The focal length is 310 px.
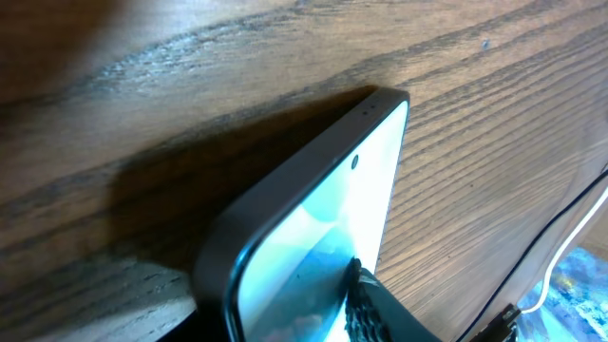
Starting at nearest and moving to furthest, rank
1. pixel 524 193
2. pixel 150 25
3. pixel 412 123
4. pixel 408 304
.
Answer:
pixel 150 25
pixel 412 123
pixel 408 304
pixel 524 193

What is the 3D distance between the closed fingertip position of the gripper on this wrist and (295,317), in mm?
19

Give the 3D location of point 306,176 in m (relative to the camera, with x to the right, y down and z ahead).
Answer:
(0.000, 0.001, 0.067)

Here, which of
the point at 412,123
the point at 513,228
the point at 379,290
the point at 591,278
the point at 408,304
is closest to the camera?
the point at 379,290

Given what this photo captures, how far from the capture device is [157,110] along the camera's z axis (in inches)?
2.41

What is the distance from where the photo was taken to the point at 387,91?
0.09m

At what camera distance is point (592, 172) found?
36.7 centimetres

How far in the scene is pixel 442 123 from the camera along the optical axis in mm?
122

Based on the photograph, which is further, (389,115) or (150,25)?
(389,115)

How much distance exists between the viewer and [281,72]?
7.3 centimetres

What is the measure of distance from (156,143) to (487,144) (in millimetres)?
156

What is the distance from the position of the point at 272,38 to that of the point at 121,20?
0.03m

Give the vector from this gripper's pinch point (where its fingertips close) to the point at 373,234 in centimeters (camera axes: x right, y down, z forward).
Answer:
(2.4, -1.2, 1.0)

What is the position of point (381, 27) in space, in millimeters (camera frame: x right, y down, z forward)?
(21, -39, 82)

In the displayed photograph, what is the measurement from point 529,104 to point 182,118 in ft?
0.58

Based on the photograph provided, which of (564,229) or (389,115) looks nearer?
(389,115)

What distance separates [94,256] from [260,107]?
5.0cm

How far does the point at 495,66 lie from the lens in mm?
124

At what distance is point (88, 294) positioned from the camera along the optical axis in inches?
2.83

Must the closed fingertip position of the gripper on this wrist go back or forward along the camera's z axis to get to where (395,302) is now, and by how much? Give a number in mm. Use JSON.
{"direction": "back", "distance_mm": 26}

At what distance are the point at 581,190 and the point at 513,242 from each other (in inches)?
6.58

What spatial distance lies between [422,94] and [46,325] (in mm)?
123

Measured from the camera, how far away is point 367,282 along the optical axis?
0.08 metres

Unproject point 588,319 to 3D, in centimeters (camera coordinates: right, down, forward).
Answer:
(77.9, 40.6, 84.0)

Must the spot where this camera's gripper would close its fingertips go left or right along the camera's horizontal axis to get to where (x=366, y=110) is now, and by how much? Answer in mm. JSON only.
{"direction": "right", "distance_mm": 18}

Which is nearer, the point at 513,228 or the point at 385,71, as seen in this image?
the point at 385,71

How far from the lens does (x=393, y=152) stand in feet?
0.32
